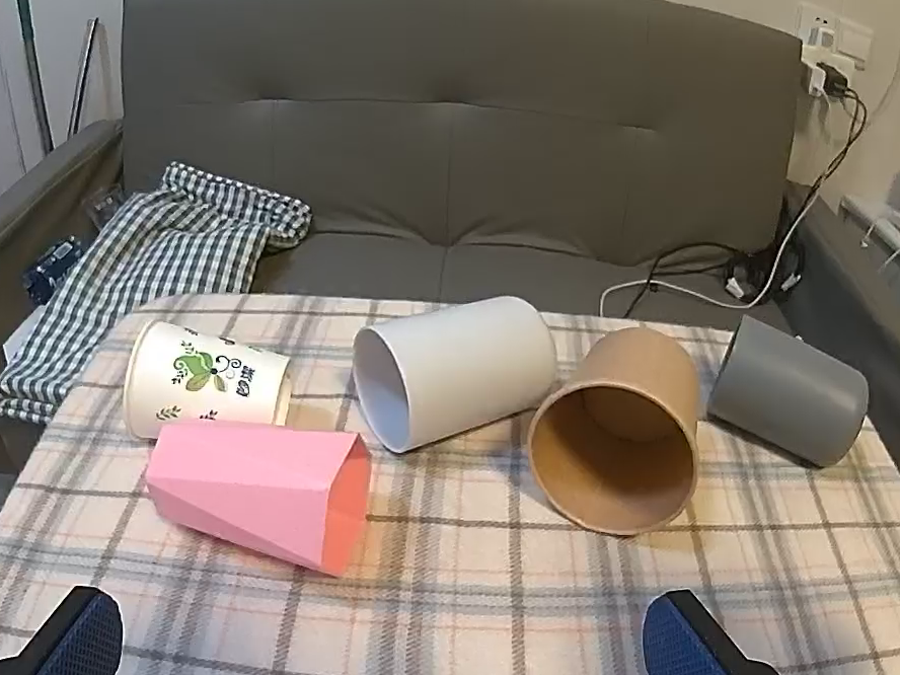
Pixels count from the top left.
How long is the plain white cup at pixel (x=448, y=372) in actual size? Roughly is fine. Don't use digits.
Twelve centimetres.
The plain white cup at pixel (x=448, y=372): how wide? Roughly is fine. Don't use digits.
Seven centimetres.
